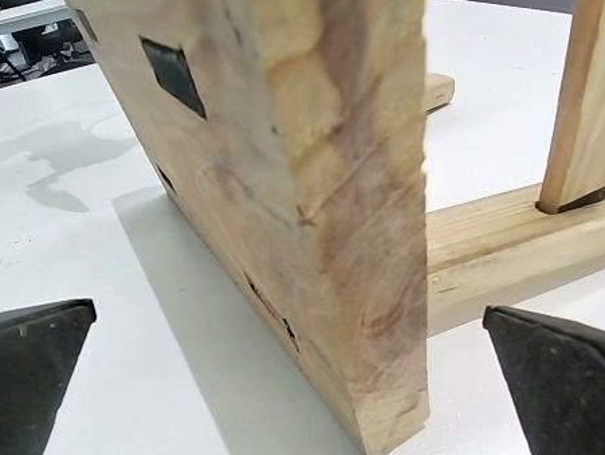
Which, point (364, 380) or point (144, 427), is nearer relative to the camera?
point (364, 380)

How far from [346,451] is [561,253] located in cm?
11.7

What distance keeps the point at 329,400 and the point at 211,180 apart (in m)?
0.079

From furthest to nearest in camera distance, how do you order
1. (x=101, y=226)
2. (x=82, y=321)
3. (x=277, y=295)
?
(x=101, y=226) → (x=277, y=295) → (x=82, y=321)

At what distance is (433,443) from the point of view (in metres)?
0.122

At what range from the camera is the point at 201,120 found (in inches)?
4.00

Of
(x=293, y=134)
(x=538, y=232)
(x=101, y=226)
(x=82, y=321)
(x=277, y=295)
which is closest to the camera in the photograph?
(x=293, y=134)

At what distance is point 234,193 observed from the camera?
109 millimetres

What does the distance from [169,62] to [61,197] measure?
25.8 centimetres

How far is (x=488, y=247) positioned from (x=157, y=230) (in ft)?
0.615

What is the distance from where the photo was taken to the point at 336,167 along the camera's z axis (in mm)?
70

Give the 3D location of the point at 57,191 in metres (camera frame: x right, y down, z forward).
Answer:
(-0.193, -0.028, 0.325)

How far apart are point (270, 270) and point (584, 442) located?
77 mm

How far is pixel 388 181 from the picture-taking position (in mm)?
77

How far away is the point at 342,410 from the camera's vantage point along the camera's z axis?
0.383ft

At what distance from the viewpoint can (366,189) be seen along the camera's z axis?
7.6cm

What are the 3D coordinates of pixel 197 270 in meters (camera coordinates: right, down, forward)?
(-0.056, 0.023, 0.214)

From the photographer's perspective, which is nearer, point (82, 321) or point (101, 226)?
point (82, 321)

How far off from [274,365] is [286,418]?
2.4 cm

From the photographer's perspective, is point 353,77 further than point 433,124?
No

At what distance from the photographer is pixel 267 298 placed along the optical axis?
0.444ft

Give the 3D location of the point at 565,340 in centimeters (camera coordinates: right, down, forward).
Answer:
(4.5, 1.9, 6.9)

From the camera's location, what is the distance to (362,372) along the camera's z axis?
99mm
